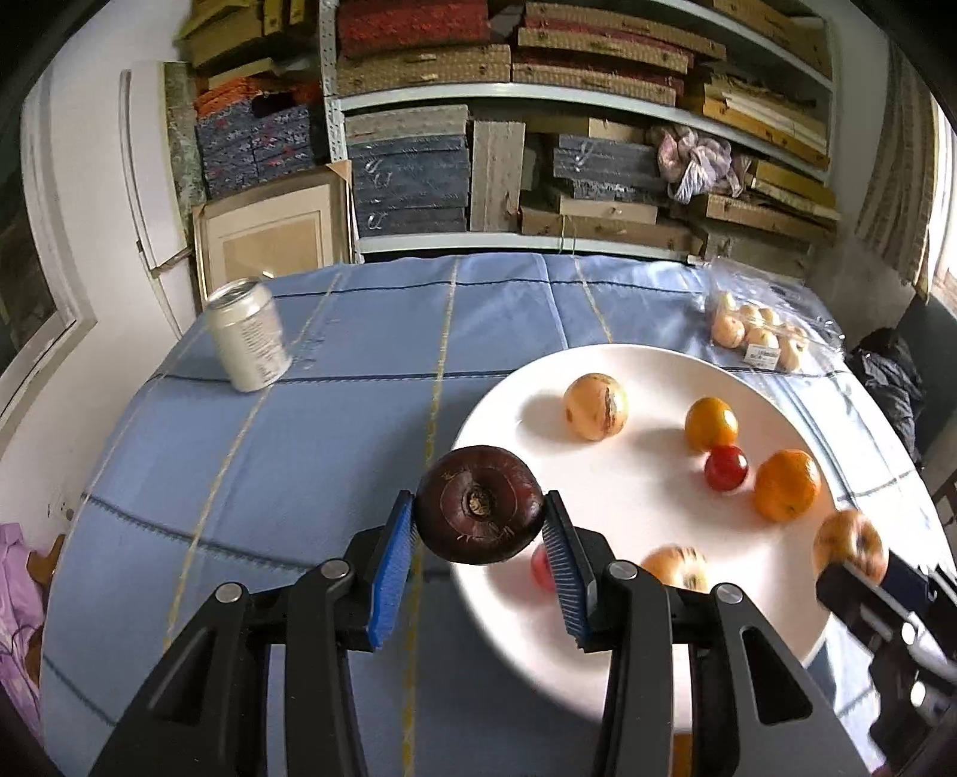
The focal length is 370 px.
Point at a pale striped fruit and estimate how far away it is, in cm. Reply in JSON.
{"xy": [596, 406], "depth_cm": 22.0}
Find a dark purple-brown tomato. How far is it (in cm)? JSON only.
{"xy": [480, 504], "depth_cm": 11.4}
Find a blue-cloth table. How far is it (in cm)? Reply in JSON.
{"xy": [335, 430], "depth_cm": 25.7}
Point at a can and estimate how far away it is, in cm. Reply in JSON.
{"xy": [249, 335], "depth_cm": 25.3}
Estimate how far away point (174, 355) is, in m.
0.327
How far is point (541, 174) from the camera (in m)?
1.122
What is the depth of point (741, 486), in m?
0.203
